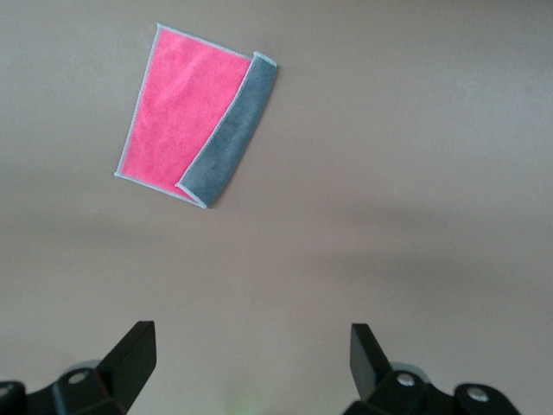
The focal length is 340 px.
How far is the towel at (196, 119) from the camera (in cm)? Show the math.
Real size ≈ 24.3 cm
Edge pixels: (174, 196), (218, 45)
Size in the image = √((218 - 174)² + (196 - 45)²) = 157 px
Depth = focal length × real size / size in the image = 340 × 24.3 / 157 = 52.6 cm
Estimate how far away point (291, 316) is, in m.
0.594
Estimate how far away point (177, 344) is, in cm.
61.3
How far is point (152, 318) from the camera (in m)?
0.602
